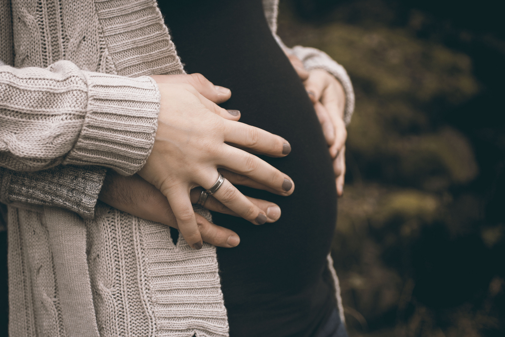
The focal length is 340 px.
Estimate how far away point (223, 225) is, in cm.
45.6
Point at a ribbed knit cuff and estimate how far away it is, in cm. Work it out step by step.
Location: (117, 123)
Edges: (102, 165), (132, 78)
Apparent size = sqrt((132 - 102)^2 + (165 - 78)^2) = 92 px
True size: about 10.0 cm
Depth = focal length * true size / apparent size = 340 * 10.0 / 92 = 37.0 cm
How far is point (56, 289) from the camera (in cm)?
42.8
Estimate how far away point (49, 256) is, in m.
0.430
